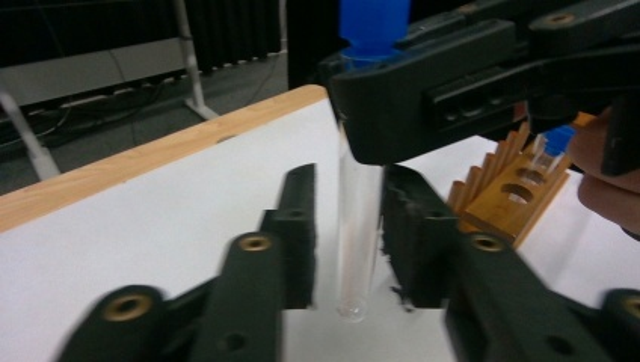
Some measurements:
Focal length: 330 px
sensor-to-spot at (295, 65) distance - 1460 mm
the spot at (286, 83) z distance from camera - 2183 mm
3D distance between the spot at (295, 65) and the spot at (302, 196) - 1473 mm
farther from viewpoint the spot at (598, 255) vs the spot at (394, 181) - the spot at (598, 255)
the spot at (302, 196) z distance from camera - 87 mm
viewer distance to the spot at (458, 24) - 105 mm
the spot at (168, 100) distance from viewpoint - 1929 mm
